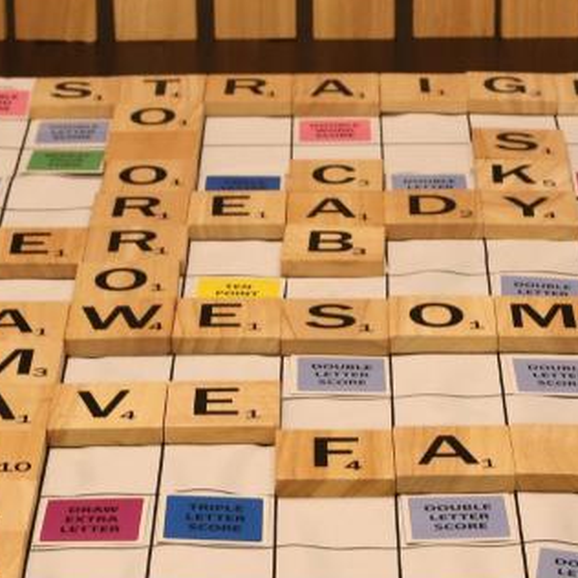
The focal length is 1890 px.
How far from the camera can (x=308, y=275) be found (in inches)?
73.1

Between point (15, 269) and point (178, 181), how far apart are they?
240 mm

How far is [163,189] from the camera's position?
6.58 ft

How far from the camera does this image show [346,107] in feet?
7.11

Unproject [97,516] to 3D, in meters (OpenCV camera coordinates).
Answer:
(-0.15, 0.18, 1.50)

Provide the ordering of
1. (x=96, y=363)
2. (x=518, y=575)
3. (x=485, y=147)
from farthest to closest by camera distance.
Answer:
(x=485, y=147) → (x=96, y=363) → (x=518, y=575)

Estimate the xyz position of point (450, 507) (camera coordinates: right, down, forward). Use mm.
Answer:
(129, 174, 1500)

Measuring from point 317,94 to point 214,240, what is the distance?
1.09 ft

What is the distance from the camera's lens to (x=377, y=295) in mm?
1816

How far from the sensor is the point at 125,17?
2373mm

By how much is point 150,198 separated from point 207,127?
0.68 feet

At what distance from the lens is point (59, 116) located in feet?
7.16

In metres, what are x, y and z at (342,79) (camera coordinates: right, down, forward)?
(0.06, -0.24, 2.22)

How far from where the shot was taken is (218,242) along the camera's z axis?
6.32ft

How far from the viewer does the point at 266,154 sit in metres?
2.09

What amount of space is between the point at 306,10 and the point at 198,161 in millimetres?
442

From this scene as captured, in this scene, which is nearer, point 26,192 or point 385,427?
point 385,427

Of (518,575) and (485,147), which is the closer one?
(518,575)

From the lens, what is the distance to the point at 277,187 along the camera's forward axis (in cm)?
203

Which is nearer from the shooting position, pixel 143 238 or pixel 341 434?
pixel 341 434

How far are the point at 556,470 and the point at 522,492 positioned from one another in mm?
34

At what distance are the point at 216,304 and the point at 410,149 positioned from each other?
1.40 ft

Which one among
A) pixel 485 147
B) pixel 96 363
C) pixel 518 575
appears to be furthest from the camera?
pixel 485 147
